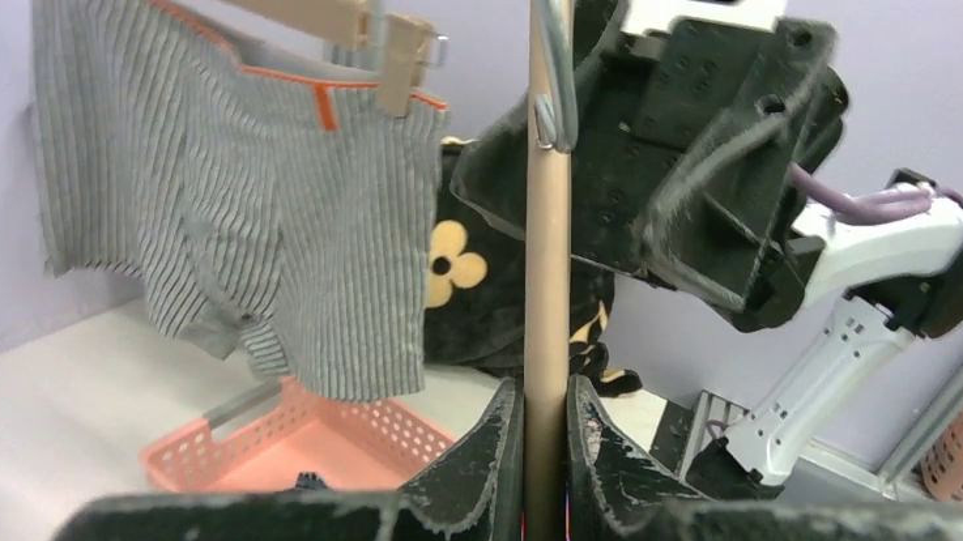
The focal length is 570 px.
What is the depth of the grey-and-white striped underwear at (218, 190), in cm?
37.6
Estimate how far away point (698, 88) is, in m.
0.21
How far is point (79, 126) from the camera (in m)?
0.39
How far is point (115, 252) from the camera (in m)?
0.44
